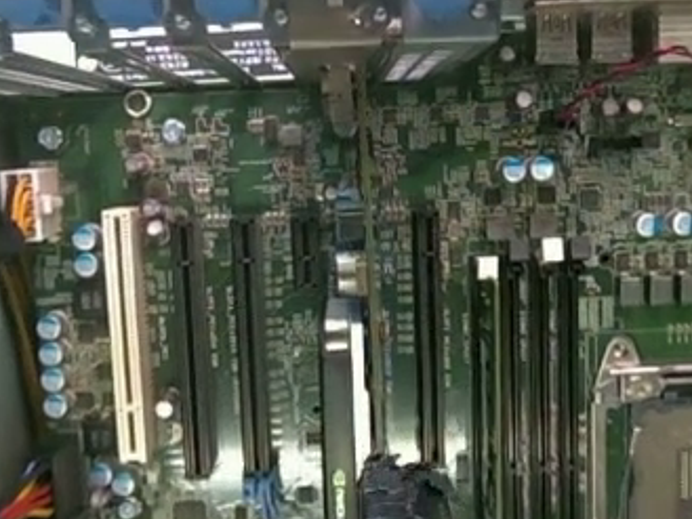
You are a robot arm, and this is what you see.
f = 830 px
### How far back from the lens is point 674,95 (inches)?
11.0

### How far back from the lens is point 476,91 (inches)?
11.0

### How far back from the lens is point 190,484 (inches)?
11.7

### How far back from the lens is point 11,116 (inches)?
11.0

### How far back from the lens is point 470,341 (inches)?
11.4

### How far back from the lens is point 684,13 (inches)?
9.8

